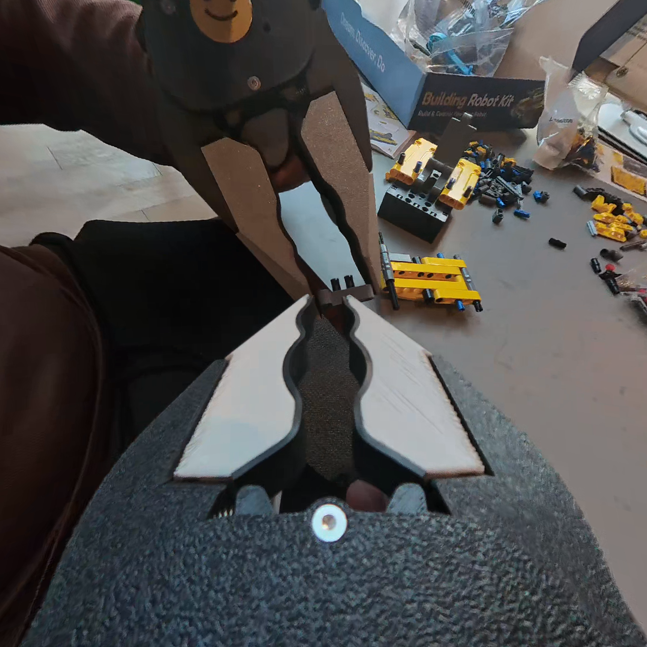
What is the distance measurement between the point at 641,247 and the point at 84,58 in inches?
21.03

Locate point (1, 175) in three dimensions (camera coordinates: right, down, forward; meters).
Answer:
(-1.138, -0.523, 1.120)

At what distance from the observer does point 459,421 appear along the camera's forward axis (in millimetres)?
73

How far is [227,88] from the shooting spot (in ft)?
0.459

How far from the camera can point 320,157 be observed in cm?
15.2

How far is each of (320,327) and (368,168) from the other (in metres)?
0.108

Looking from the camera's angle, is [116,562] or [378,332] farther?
[378,332]

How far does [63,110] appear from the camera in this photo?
250 mm

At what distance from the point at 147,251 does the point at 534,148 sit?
520 mm

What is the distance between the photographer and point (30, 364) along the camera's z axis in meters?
0.192

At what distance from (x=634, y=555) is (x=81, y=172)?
166.6 cm

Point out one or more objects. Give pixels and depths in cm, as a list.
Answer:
- kit box (478, 100): 36.9 cm
- yellow beam assembly (430, 277): 23.4 cm

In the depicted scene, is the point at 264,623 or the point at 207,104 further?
the point at 207,104

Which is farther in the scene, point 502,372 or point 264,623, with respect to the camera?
point 502,372

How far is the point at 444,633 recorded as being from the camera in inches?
1.53

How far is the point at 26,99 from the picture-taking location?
0.248m

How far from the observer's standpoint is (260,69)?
14.0 centimetres

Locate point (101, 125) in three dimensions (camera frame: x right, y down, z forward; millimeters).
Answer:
(-174, -155, 246)
